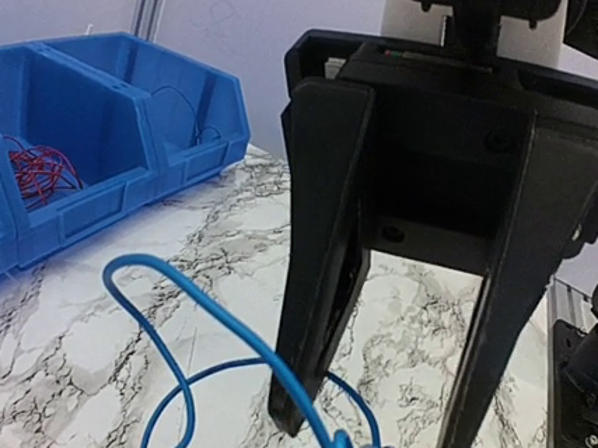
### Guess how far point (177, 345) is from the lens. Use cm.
32.7 cm

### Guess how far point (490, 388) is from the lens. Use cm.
8.3 cm

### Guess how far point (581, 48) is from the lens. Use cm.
17.2 cm

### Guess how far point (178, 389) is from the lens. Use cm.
29.1 cm

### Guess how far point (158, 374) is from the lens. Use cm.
30.0 cm

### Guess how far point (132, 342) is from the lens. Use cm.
31.7 cm

